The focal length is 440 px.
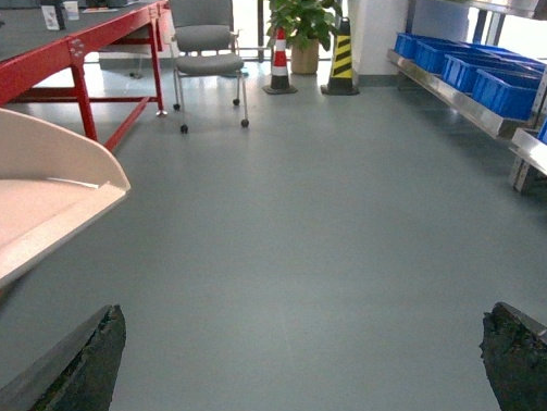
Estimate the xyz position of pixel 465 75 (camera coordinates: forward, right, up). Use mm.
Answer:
(2460, 1065, 721)

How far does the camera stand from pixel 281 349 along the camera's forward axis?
1.298 m

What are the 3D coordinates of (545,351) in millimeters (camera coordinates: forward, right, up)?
(81, 50, -27)

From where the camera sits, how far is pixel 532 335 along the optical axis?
0.280 ft

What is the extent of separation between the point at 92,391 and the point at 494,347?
0.083m

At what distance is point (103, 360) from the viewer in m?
0.084

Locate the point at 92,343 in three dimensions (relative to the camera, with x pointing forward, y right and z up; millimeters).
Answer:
(81, -34, -26)

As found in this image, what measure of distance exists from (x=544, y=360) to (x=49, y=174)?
1.121 feet

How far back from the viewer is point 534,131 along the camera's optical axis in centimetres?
197.8

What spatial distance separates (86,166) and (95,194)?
0.030 m

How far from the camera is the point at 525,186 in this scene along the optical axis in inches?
85.36

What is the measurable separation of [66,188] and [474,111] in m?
2.394

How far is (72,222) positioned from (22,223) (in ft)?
0.144

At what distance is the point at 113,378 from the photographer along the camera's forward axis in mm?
91

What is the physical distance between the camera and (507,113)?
209.5 cm

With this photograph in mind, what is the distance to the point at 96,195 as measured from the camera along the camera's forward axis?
12.01 inches

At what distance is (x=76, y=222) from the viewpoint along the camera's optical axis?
279 mm
